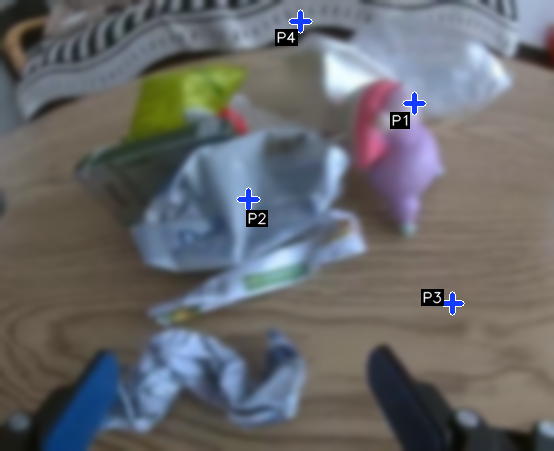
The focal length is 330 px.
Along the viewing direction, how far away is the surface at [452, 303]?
approximately 14.3 cm
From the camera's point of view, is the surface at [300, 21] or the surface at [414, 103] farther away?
the surface at [300, 21]
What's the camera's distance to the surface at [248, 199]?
approximately 14.3 cm
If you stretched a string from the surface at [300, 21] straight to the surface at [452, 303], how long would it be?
approximately 81.7 cm
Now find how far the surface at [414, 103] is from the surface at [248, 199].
approximately 9.9 cm
